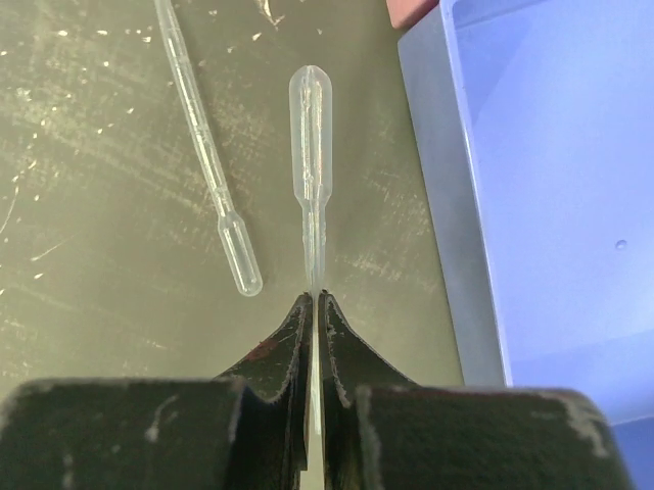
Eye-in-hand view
pixel (x=564, y=373) distance to camera: 209 mm
more distant of pixel (x=407, y=58) / pixel (x=267, y=347): pixel (x=407, y=58)
pixel (x=30, y=297) → pixel (x=267, y=347) length: 171 mm
farther from lens, pixel (x=438, y=254) or pixel (x=526, y=36): pixel (x=438, y=254)
